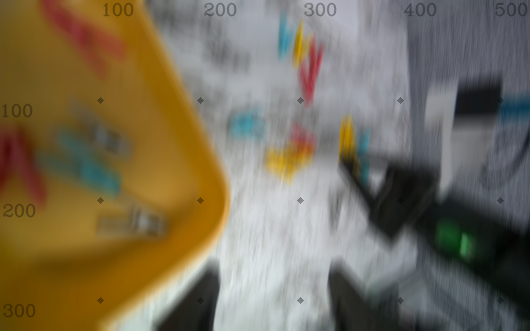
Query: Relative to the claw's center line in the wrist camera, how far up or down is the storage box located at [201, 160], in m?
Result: up by 0.015 meters
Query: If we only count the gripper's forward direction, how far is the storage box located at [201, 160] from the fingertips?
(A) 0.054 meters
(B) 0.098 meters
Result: (B) 0.098 meters
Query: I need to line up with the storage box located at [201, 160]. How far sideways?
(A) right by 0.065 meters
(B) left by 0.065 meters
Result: (B) left by 0.065 meters
